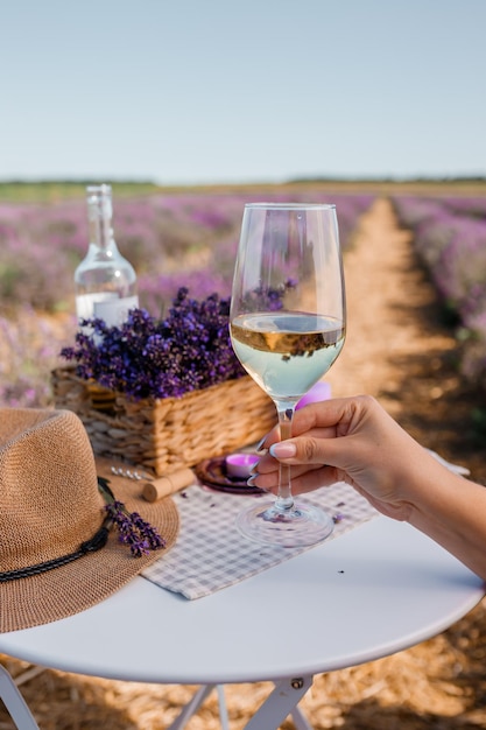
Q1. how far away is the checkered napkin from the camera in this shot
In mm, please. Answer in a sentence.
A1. The checkered napkin sits about 860 mm away.

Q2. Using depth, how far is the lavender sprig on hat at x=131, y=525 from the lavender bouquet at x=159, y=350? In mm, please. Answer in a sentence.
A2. I get 180 mm.

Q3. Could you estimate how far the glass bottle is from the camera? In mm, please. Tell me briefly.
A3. Somewhere near 1143 mm.

